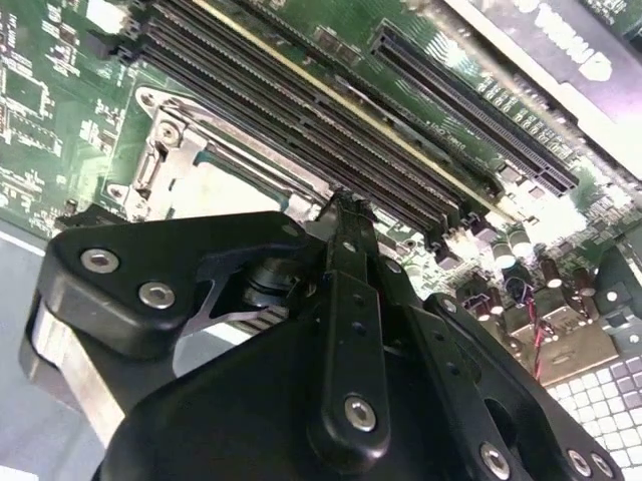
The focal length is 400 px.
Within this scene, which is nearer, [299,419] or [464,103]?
[299,419]

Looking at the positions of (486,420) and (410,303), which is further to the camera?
(410,303)

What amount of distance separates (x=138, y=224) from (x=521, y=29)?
0.257ft

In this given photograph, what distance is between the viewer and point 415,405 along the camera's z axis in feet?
0.255

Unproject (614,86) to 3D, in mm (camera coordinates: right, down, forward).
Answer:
(48, -25, 64)

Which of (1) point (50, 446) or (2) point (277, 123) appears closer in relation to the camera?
(2) point (277, 123)

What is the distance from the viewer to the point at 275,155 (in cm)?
16.0

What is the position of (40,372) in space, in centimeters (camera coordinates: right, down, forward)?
(-5.5, 2.6, 7.7)

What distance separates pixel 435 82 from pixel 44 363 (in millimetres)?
125

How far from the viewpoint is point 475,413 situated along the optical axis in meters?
0.072

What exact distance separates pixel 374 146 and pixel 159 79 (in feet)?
0.275

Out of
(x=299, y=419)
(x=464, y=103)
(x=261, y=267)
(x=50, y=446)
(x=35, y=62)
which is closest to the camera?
(x=299, y=419)

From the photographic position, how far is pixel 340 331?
7.8cm

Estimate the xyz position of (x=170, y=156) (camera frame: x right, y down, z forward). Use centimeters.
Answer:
(-6.1, -3.3, 16.1)

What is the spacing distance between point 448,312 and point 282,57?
96mm

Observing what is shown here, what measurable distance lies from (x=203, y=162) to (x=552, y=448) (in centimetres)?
14.4

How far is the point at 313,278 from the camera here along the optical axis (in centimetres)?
11.2

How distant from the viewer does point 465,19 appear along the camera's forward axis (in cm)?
6.0

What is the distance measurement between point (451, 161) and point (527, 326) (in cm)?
9.4

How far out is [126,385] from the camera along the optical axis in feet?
0.212

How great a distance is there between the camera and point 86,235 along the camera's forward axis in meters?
0.074

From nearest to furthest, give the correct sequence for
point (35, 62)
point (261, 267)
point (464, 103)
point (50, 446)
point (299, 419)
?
point (299, 419), point (261, 267), point (464, 103), point (35, 62), point (50, 446)

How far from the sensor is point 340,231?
0.129 m
